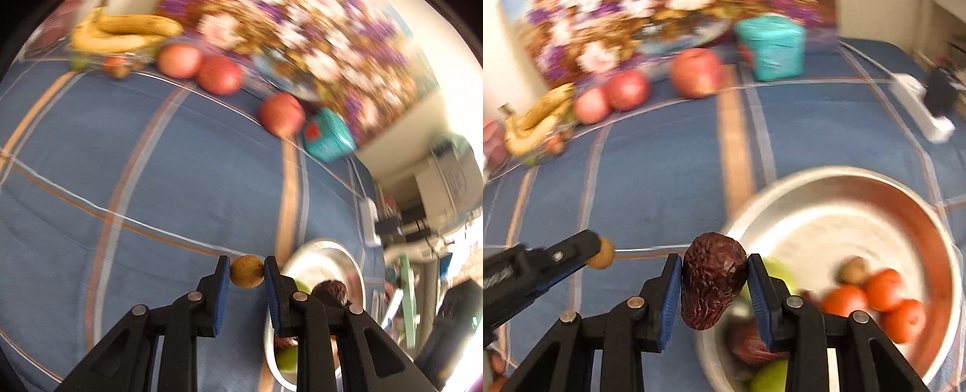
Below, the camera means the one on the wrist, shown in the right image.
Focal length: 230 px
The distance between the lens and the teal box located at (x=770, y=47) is 0.250 m.
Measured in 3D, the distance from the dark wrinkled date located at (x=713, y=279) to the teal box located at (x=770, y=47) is 0.288 m.
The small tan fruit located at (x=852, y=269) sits 0.151 m from the camera.
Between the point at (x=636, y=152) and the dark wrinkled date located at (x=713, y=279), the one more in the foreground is the dark wrinkled date located at (x=713, y=279).
